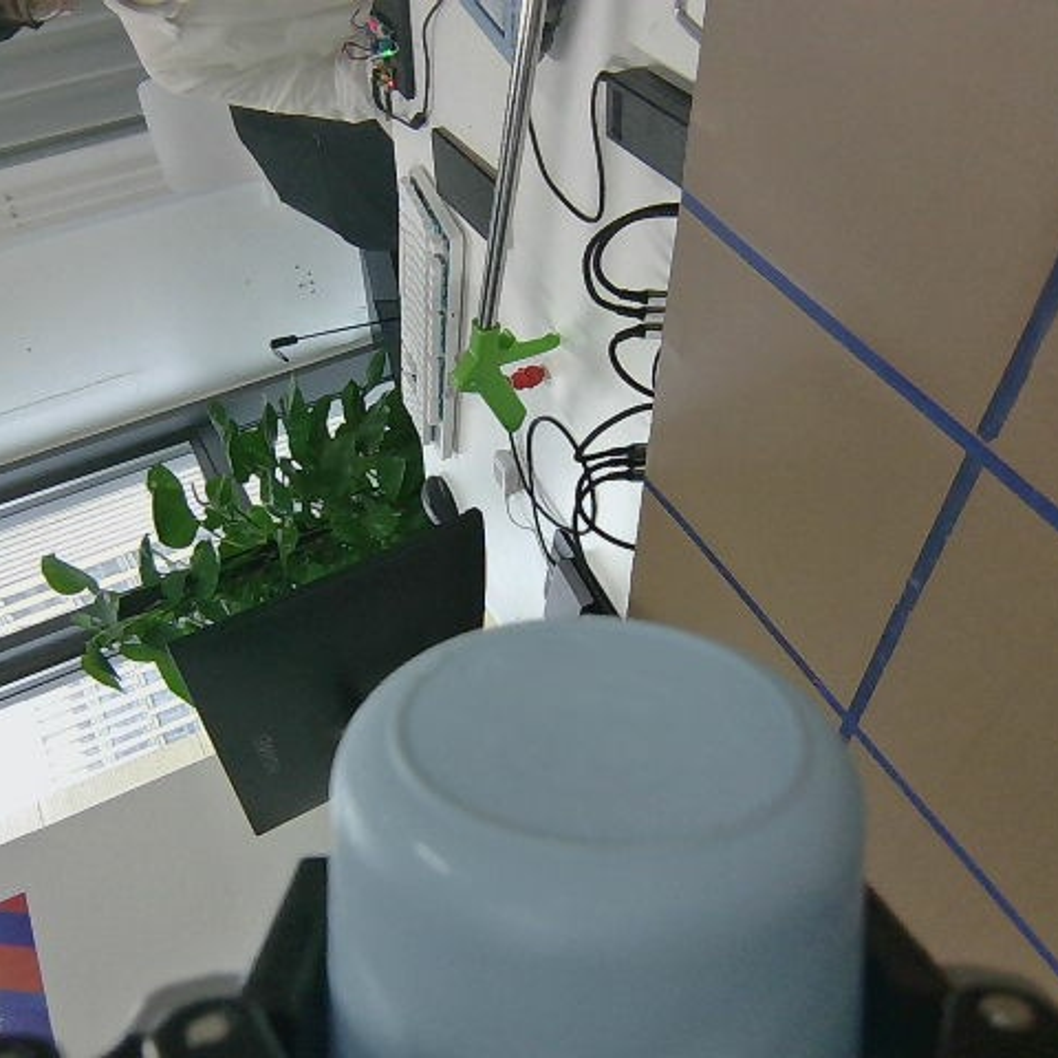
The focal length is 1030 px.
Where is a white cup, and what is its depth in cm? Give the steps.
Location: (600, 821)
Edge pixels: (333, 838), (860, 838)
Span in the image = 860 - 333 = 527 px
True span ≈ 5.6 cm
Distance from the camera = focal length * true span / span in the image = 1030 * 5.6 / 527 = 10.9 cm
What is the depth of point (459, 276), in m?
1.197
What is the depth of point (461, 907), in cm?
9.9
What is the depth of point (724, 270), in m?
0.589
